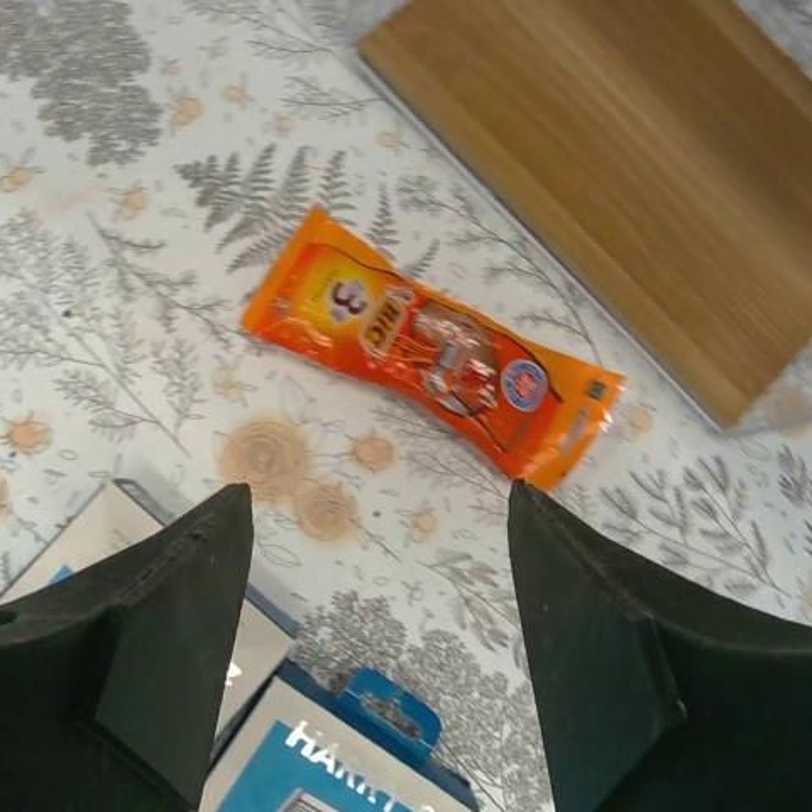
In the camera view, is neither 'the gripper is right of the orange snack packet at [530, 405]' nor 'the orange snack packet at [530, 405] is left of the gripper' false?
No.
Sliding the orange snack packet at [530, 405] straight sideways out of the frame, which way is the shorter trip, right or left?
Right.
